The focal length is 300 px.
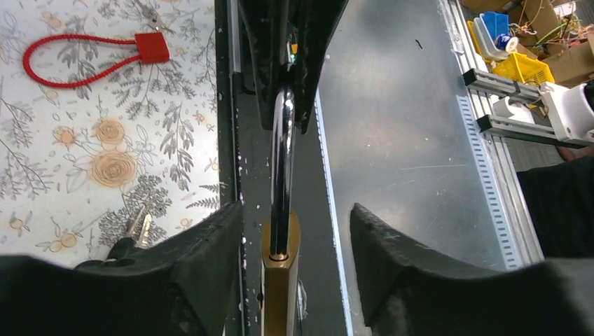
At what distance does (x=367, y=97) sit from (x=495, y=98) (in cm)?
39.2

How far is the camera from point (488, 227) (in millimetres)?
531

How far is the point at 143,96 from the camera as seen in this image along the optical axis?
1.133ft

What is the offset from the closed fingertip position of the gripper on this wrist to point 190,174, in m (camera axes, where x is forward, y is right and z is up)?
(0.191, -0.119, 0.015)

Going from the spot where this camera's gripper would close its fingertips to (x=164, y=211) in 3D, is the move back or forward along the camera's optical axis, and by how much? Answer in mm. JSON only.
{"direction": "forward", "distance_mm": 167}

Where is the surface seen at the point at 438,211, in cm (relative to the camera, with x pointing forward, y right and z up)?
(49.0, 22.9, -6.6)

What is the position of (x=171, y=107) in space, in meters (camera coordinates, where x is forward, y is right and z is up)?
(0.355, -0.150, 0.075)

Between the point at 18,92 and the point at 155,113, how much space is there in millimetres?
123

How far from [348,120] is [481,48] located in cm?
246.1

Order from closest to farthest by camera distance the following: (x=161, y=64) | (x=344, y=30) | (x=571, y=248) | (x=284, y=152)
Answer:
(x=284, y=152) < (x=161, y=64) < (x=344, y=30) < (x=571, y=248)

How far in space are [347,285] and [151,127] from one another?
30.0 centimetres

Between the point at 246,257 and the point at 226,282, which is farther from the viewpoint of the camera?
the point at 246,257

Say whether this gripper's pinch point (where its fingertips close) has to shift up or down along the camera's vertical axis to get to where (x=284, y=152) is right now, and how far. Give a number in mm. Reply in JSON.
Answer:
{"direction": "up", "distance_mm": 25}

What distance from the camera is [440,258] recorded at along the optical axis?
8.1 cm

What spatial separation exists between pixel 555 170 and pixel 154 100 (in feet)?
3.345

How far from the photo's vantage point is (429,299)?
0.186ft

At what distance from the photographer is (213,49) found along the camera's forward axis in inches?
15.94

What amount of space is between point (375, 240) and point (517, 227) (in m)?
0.621

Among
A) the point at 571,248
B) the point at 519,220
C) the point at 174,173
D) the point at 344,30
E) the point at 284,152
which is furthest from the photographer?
the point at 571,248

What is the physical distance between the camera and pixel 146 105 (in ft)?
1.125

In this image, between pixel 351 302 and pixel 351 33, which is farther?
pixel 351 33

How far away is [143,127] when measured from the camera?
1.095 ft

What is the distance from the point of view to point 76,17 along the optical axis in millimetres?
340

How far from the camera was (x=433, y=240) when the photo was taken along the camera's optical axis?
0.465 m

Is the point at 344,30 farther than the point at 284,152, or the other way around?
the point at 344,30

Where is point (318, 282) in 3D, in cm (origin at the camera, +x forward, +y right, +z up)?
(36.1, 2.4, -13.4)

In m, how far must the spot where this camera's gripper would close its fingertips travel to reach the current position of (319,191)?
0.255
